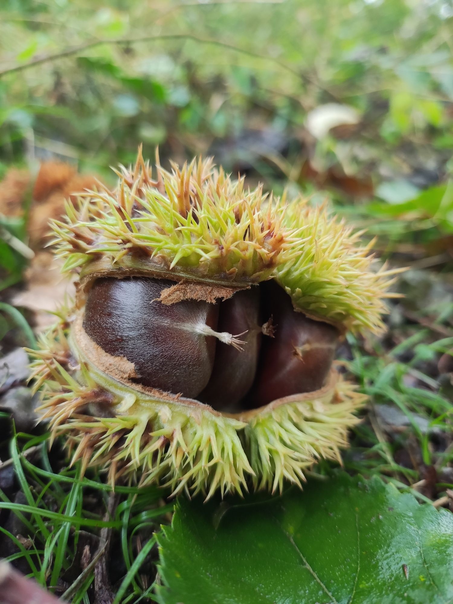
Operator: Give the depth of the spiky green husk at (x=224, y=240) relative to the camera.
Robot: Around 3.9 inches.
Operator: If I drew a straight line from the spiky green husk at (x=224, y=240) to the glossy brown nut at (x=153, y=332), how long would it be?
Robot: Around 0.9 inches.
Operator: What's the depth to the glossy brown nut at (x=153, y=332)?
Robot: Around 4.0 inches.
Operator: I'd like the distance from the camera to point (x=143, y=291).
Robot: Around 4.1 inches.
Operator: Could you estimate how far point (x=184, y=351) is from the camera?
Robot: Around 4.0 inches.
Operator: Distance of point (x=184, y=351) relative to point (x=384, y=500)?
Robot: Around 2.0 inches.
